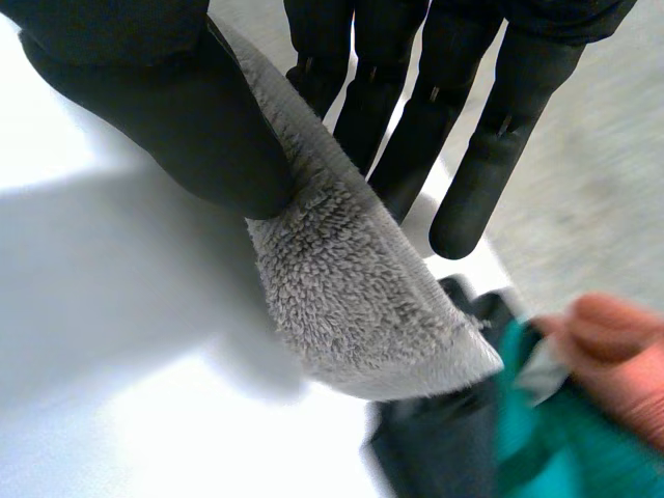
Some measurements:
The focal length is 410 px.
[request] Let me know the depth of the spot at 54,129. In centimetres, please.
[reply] The camera is 15.7 centimetres from the spot at 54,129.
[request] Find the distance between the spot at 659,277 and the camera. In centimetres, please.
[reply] Looks like 49.7 centimetres.
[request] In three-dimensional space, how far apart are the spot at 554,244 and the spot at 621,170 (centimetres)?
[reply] Straight line: 11.4 centimetres.
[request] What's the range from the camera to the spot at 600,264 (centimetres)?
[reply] Depth: 51.9 centimetres.
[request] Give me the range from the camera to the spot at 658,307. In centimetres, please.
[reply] That's 50.4 centimetres.
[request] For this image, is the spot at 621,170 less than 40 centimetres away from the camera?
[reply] Nope
